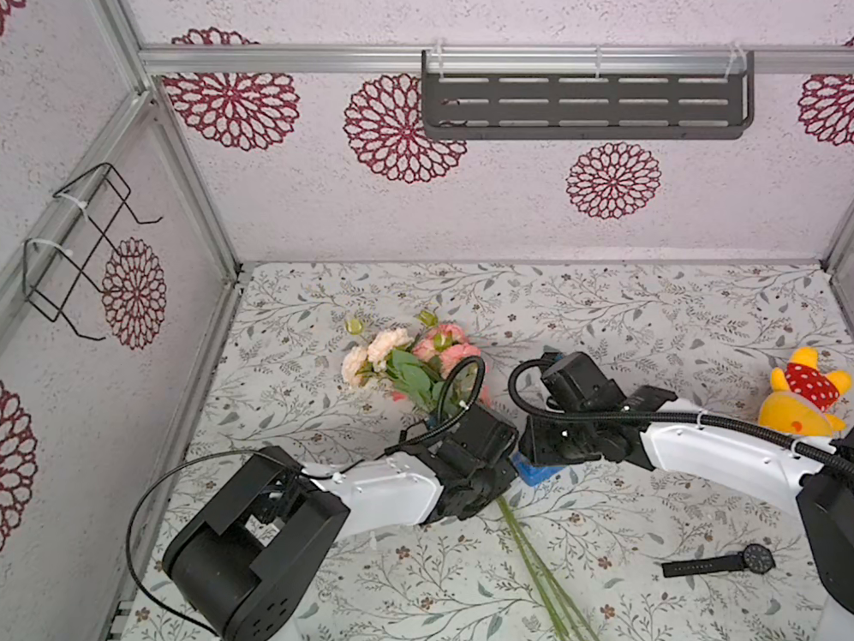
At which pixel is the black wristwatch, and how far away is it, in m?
(758, 558), 0.873 m
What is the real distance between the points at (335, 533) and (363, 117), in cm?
74.8
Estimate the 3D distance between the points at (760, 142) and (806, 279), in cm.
29.9
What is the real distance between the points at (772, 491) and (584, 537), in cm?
41.3
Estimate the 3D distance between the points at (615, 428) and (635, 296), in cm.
57.3
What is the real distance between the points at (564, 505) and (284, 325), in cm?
59.3
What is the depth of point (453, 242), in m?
1.25
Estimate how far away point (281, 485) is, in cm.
52.6
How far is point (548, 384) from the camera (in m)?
0.73
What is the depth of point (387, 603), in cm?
84.2
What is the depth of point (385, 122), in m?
1.05
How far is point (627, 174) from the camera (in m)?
1.14
